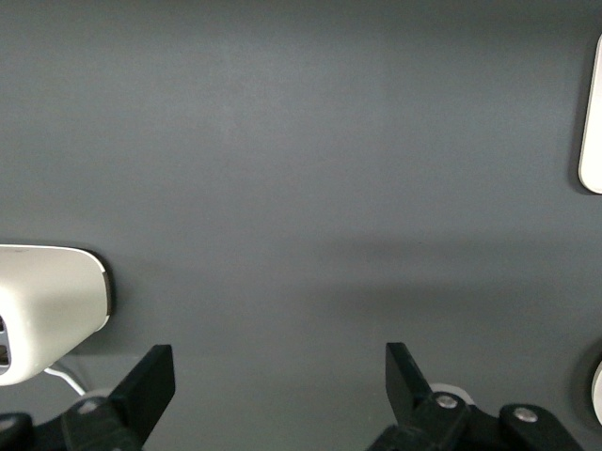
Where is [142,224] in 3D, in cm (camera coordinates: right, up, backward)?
(-23.6, 0.8, -53.1)

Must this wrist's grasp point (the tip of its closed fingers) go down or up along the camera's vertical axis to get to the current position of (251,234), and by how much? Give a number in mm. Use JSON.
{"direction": "up", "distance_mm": 55}

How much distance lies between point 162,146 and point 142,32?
149 mm

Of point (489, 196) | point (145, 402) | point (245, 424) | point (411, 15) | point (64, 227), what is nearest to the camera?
point (145, 402)

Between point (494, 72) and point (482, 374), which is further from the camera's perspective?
point (482, 374)

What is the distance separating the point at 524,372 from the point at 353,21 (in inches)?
22.23

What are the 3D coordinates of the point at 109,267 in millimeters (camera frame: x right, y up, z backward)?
(-293, -57, -546)

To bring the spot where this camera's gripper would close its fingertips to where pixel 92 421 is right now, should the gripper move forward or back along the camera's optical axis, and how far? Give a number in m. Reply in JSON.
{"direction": "back", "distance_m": 0.064}

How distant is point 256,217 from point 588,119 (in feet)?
1.513

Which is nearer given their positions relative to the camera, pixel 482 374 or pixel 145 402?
pixel 145 402

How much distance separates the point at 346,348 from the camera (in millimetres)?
555

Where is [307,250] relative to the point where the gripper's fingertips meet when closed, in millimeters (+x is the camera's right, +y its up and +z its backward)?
(15, 32, -364)

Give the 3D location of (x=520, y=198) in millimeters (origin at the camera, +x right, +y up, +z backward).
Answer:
(300, 43, -501)

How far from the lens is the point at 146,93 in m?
0.494

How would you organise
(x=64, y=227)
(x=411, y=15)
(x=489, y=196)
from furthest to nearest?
(x=64, y=227), (x=489, y=196), (x=411, y=15)

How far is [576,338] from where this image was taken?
0.537 m

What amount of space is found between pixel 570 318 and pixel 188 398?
23.57 inches

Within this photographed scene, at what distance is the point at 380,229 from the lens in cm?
51.8

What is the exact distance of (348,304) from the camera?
21.32 inches

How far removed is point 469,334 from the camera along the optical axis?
543 millimetres

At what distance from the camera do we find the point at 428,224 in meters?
0.513

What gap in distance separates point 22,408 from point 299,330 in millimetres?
486

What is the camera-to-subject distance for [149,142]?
0.507m

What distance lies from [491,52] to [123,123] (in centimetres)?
50.0

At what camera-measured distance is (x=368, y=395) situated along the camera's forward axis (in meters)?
0.569

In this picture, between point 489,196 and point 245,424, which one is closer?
point 489,196

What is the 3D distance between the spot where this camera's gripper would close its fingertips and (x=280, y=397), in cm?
46.2
